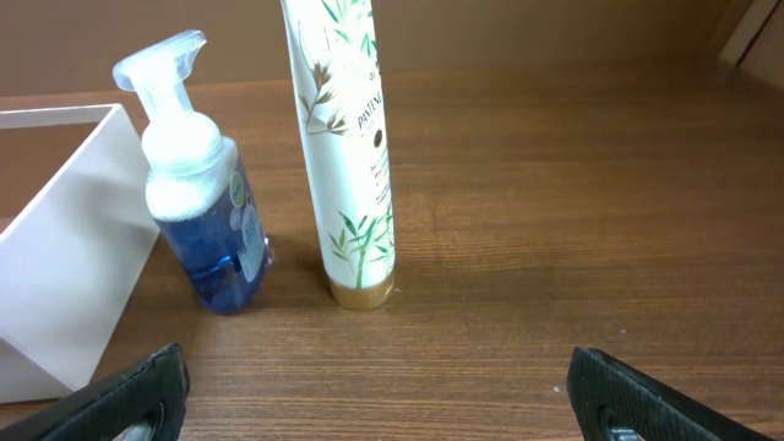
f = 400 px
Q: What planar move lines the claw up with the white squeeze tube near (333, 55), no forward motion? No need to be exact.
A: left by 2 cm, up by 6 cm
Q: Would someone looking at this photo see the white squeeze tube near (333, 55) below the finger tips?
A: no
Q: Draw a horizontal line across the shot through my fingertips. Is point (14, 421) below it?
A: yes
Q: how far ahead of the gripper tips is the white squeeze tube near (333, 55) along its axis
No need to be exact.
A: 11 cm
